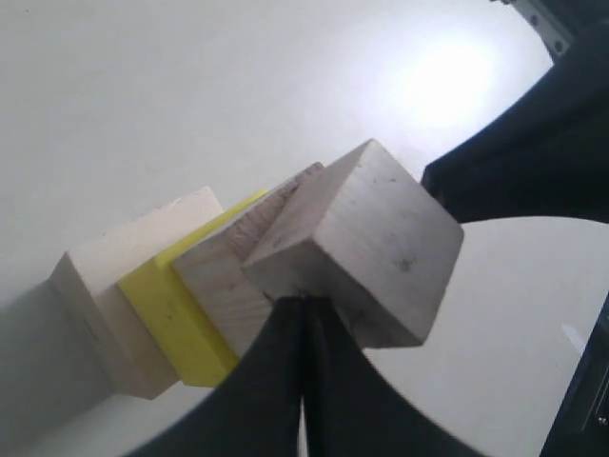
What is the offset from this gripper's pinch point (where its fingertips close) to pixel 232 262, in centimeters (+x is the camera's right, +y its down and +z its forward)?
(-2.3, -1.5, 2.2)

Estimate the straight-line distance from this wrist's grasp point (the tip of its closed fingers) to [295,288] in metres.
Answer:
0.012

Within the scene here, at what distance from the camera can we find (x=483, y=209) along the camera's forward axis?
0.476 ft

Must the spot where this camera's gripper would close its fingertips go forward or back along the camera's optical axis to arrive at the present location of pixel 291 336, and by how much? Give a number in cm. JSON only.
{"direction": "back", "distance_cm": 2.6}

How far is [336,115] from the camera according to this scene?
442 mm

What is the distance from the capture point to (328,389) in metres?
0.076

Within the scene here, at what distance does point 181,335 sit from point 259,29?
311mm

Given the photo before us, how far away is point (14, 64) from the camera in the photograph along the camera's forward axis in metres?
0.303

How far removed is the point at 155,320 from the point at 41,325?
0.108m

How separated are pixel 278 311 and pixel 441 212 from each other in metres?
0.054

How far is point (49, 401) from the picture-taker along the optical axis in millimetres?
262

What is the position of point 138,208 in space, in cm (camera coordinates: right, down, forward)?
(-11.1, 0.1, 31.9)

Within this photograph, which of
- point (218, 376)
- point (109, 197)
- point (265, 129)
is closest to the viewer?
point (218, 376)

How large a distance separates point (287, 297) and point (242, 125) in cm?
28.4

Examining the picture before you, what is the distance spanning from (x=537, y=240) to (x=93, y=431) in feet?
1.629

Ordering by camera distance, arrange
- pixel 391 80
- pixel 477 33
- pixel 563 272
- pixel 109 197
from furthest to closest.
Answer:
pixel 477 33
pixel 563 272
pixel 391 80
pixel 109 197

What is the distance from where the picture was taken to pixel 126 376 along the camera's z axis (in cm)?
23.7

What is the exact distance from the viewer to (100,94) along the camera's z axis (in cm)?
32.7

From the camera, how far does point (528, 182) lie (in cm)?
13.1

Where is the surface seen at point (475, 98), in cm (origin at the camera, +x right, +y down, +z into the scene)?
(21.0, -13.2, 57.3)

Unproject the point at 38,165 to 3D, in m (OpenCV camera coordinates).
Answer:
(-0.164, -0.026, 0.293)

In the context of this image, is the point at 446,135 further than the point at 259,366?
Yes

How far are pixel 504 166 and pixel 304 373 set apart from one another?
81 mm

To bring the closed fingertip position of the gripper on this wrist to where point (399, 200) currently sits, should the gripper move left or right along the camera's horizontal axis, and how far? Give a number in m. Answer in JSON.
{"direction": "right", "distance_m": 0.024}

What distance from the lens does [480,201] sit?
14.3cm

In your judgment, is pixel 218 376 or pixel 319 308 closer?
pixel 319 308
